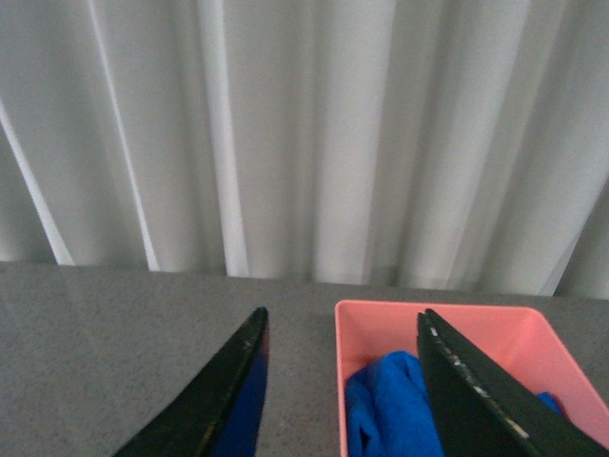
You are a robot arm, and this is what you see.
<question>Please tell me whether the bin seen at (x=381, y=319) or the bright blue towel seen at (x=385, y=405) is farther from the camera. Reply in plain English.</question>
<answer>Of the bin seen at (x=381, y=319) and the bright blue towel seen at (x=385, y=405), the one sitting further away is the bin.</answer>
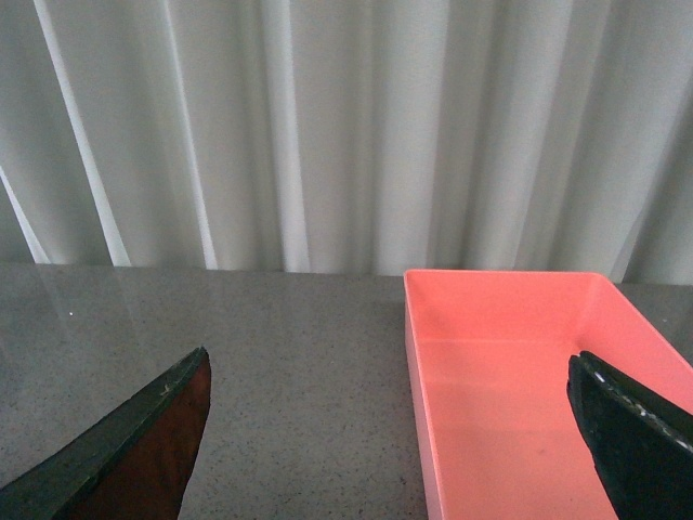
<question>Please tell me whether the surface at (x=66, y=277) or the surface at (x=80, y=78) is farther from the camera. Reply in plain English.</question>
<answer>Of the surface at (x=66, y=277) and the surface at (x=80, y=78), the one sitting further away is the surface at (x=66, y=277).</answer>
